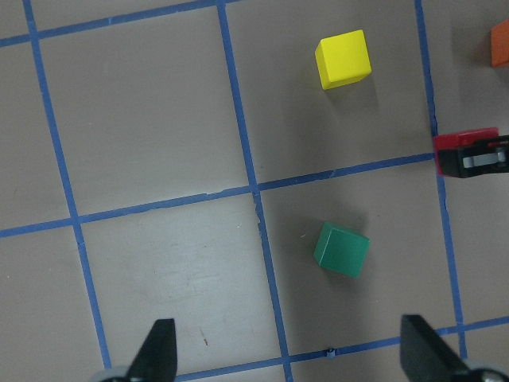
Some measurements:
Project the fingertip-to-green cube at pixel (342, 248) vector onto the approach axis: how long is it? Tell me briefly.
Around 10.8 inches to go.
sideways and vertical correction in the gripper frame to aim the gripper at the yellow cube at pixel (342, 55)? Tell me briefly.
Move the gripper 3.3 inches right and 7.3 inches up.
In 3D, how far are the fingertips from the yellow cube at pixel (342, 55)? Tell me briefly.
Around 13.6 inches to the yellow cube at pixel (342, 55).
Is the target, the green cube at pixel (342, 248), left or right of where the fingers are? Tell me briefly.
Pretty sure it's right.
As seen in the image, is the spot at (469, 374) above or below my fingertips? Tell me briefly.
In the image, the spot at (469, 374) is below the fingertips.
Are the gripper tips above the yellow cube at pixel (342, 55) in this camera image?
No.
